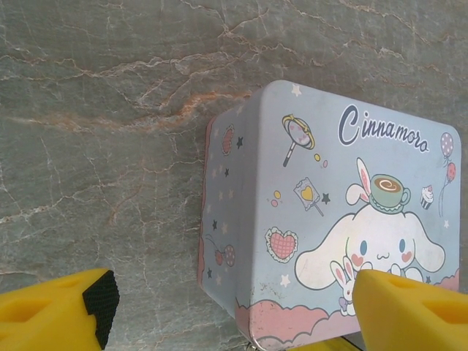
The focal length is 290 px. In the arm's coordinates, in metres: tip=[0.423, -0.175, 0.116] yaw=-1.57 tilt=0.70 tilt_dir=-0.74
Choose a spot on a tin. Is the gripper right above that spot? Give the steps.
Tin: pixel (292, 168)
Spot straight below the gripper: (157, 237)
Offset right in the picture ≈ 0.046 m
Offset up in the picture ≈ 0.040 m
Picture right, in the arm's axes = (cos(yaw), sin(yaw)) = (cos(-1.57), sin(-1.57)) = (0.001, -1.000)
Picture up, in the arm's axes = (-sin(yaw), cos(yaw)) = (1.000, 0.001)
Move = offset right × picture right + offset up × picture up = 0.046 × (0.001, -1.000) + 0.040 × (1.000, 0.001) = (0.040, -0.046) m
Target = tip + move = (0.423, -0.175) + (0.040, -0.046) = (0.463, -0.221) m
Length of the move = √(0.040² + (-0.046)²) = 0.061 m
Lined up (within 0.02 m)? 0.061 ≥ 0.02, so no
